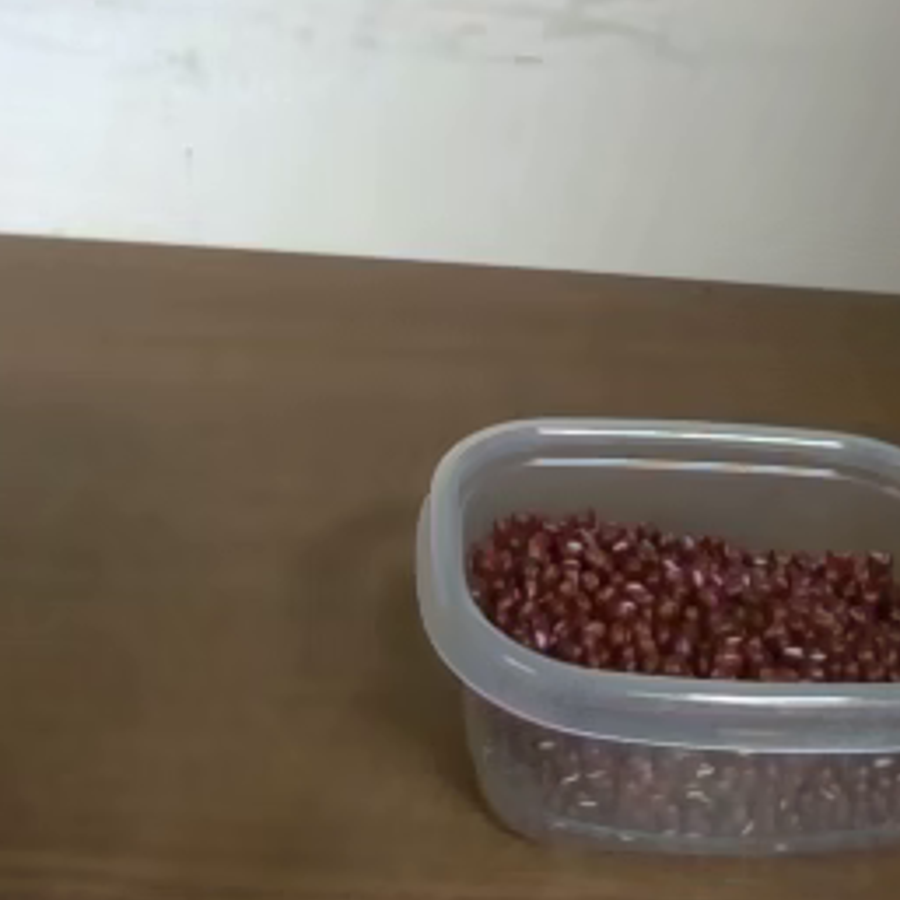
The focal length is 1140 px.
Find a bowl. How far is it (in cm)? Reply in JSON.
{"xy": [632, 761], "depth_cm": 26.8}
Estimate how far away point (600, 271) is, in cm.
64.2
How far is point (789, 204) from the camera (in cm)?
63.0
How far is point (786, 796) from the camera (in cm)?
28.0
